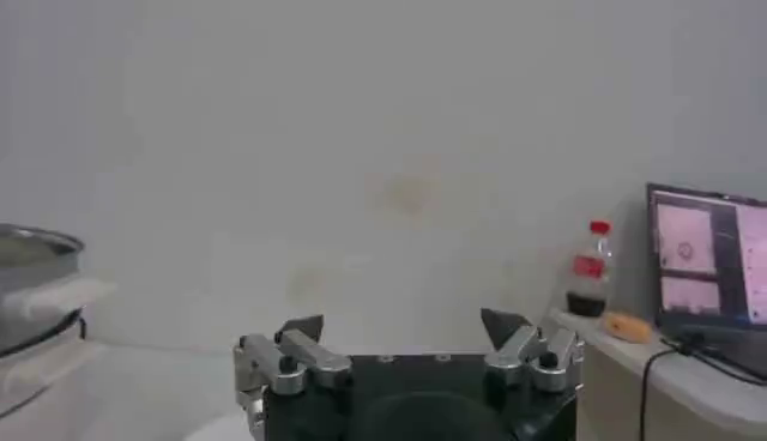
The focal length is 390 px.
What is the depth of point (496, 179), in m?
0.700
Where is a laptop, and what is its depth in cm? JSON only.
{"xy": [707, 225], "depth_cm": 71.0}
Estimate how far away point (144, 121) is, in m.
0.649
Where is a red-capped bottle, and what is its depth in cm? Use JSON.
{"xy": [592, 260], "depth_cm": 66.4}
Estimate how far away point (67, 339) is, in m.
0.377
